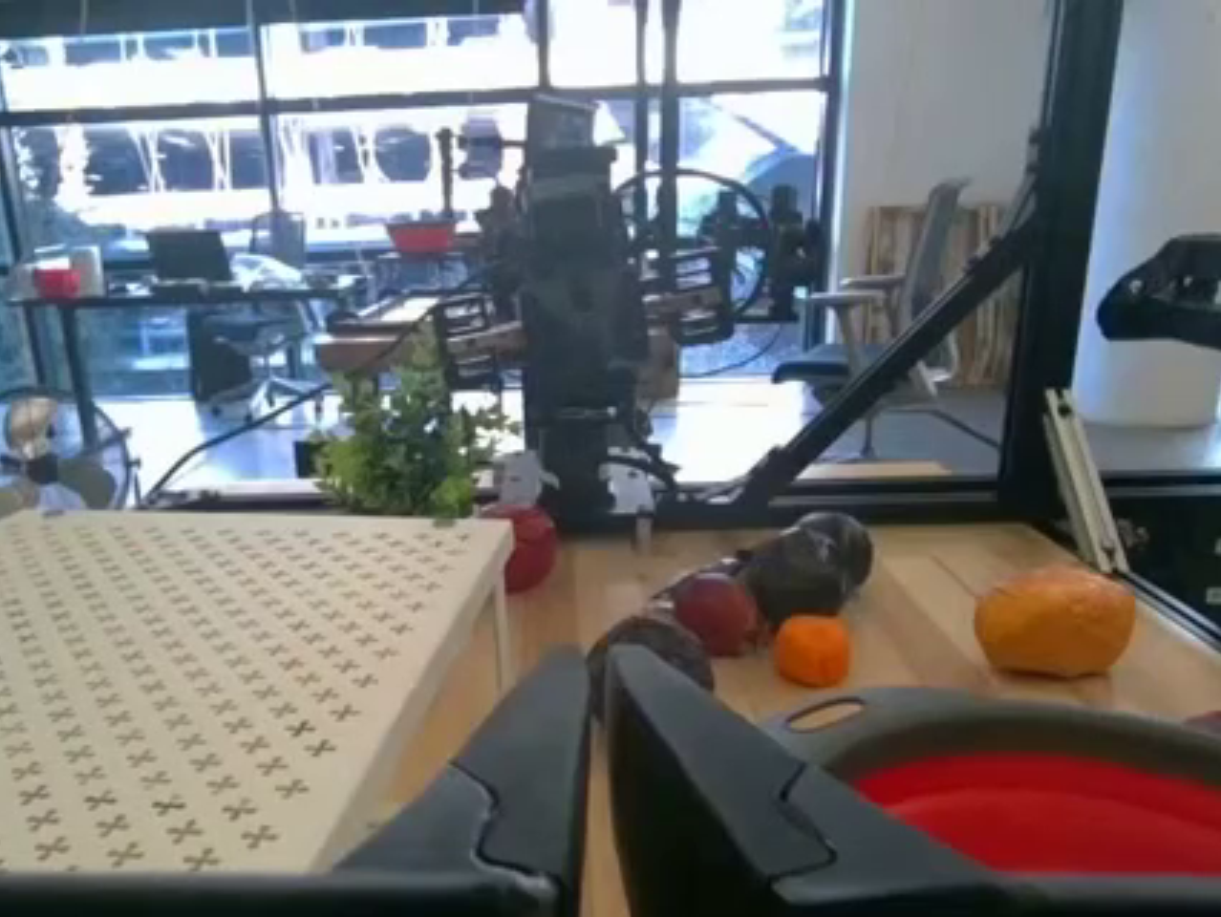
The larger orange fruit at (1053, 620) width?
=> Approx. 57 millimeters
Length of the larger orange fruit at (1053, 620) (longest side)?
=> Approx. 81 millimeters
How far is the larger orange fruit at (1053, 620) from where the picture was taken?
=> Approx. 485 millimeters
